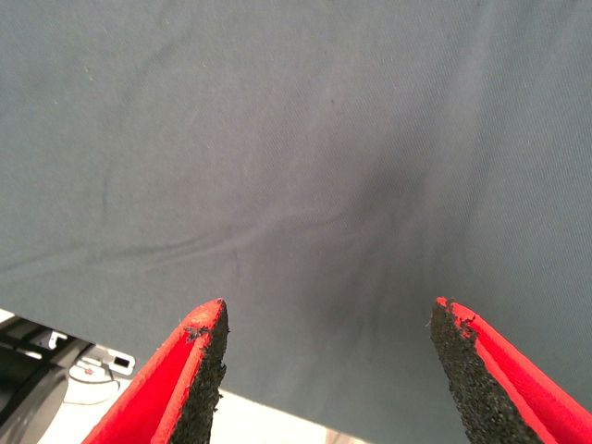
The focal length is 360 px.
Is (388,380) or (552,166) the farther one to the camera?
(388,380)

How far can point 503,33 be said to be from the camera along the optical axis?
0.541 ft

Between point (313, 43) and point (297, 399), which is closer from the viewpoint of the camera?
point (313, 43)

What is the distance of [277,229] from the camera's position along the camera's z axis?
0.198 metres

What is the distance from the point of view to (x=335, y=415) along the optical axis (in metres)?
0.243

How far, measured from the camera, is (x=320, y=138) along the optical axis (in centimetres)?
18.1

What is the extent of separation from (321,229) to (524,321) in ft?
0.459

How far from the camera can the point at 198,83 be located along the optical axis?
172 mm

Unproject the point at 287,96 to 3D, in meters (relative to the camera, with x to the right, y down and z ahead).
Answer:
(-0.005, -0.065, 0.174)

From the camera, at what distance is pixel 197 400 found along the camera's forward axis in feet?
0.231

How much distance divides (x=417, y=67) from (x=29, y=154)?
20.1 cm

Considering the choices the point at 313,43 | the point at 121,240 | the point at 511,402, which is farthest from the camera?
the point at 121,240

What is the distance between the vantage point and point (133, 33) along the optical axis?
164 millimetres

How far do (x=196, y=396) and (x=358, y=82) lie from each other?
0.154 m

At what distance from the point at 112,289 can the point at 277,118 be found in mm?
139

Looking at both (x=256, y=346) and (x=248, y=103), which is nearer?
(x=248, y=103)

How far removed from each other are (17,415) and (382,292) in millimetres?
487

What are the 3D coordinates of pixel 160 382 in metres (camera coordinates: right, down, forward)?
(-0.027, 0.030, 0.068)

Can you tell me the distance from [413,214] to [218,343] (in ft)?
0.464

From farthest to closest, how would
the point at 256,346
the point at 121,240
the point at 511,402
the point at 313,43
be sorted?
the point at 256,346 > the point at 121,240 > the point at 313,43 > the point at 511,402

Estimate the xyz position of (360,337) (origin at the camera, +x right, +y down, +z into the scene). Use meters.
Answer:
(0.038, 0.067, 0.222)

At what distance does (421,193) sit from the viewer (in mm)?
191

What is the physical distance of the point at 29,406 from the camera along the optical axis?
1.457ft
